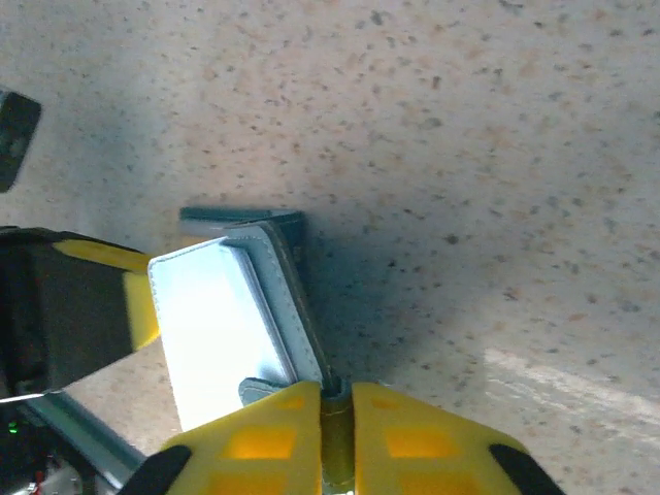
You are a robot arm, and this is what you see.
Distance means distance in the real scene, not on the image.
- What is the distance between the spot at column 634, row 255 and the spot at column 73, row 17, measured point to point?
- ~28.0 cm
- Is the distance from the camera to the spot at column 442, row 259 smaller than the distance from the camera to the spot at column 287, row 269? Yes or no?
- no
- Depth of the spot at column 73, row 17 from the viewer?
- ~21.9 cm
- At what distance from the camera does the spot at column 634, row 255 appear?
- ~10.2 cm
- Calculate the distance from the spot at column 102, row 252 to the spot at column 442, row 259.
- ~15.2 cm
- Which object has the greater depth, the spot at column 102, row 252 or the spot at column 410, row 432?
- the spot at column 102, row 252
